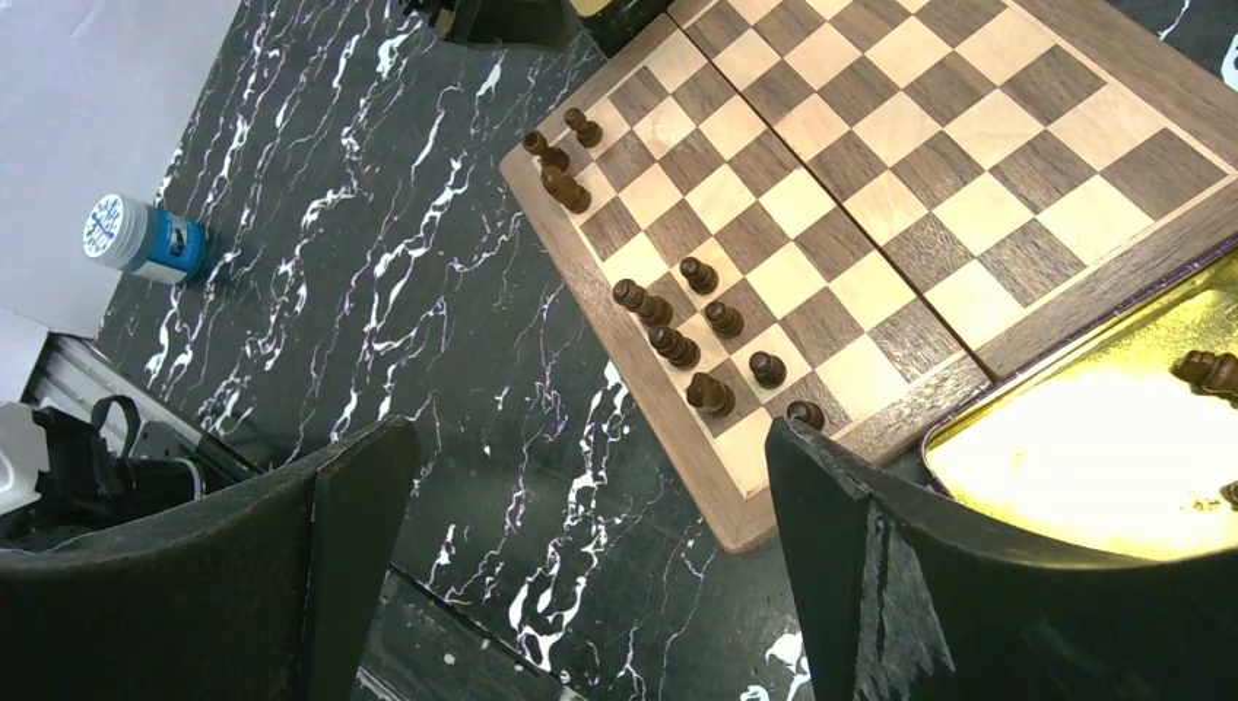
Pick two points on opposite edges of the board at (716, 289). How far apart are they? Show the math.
True size ≈ 14.2 cm
Endpoints: (619, 371), (829, 196)
Size in pixels = √((829 − 619)² + (371 − 196)²) = 273 px
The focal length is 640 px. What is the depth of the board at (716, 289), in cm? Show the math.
Distance = focal length × true size ÷ size in pixels = 640 × 14.2 ÷ 273 = 33.3 cm
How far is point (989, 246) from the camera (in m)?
0.283
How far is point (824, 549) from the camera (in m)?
0.109
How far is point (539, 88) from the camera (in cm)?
45.3
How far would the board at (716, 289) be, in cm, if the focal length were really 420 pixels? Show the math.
Distance = focal length × true size ÷ size in pixels = 420 × 14.2 ÷ 273 = 21.8 cm
